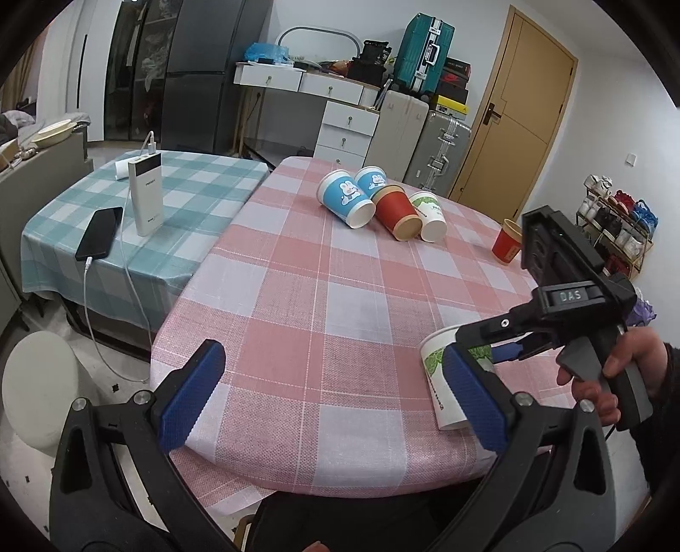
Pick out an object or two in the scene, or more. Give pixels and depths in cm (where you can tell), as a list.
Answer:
- phone (99, 232)
- teal checked table (191, 191): 57.0 cm
- red cup (506, 244): 47.8 cm
- power bank (147, 193): 37.2 cm

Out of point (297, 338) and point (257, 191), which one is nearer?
point (297, 338)

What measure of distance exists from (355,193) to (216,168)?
53.5 cm

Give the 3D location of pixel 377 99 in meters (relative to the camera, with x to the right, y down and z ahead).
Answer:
(0.295, -1.129, 1.489)

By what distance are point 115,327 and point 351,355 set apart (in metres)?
0.686

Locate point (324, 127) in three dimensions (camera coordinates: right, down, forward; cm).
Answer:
(-5.9, -93.5, 156.9)

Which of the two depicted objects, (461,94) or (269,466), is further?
(461,94)

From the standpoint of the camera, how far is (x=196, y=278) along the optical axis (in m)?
0.260

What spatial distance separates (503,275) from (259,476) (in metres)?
0.539

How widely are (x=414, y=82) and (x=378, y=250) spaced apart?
5.290 ft

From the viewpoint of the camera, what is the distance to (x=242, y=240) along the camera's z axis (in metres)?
0.333

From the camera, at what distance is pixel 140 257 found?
1.198 ft

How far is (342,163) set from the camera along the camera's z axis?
173.5 centimetres

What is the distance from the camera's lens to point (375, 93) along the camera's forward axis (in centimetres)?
145.5

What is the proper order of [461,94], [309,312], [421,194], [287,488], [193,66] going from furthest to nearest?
[461,94], [193,66], [421,194], [309,312], [287,488]

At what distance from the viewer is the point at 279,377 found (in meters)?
0.204

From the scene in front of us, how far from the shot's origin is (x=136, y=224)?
0.390 m

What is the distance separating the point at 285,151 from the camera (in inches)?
82.32
